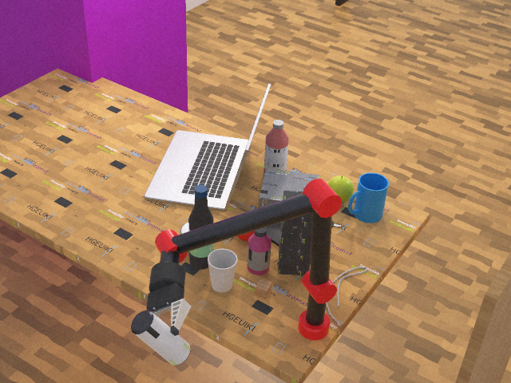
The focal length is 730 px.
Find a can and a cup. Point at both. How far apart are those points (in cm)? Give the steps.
Can: pixel (160, 337), depth ≈ 141.1 cm
Cup: pixel (222, 269), depth ≈ 169.6 cm
Offset across the image ≈ 14.7 cm
Depth offset = 169.6 - 141.1 = 28.5 cm
Total distance = √(offset across the image² + depth offset²) = √(14.7² + 28.5²) = 32.1 cm
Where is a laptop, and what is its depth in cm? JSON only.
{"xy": [200, 167], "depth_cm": 213.2}
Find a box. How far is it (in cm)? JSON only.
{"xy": [295, 242], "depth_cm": 174.9}
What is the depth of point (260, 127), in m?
3.86
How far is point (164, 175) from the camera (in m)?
2.09
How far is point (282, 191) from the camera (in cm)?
199.8
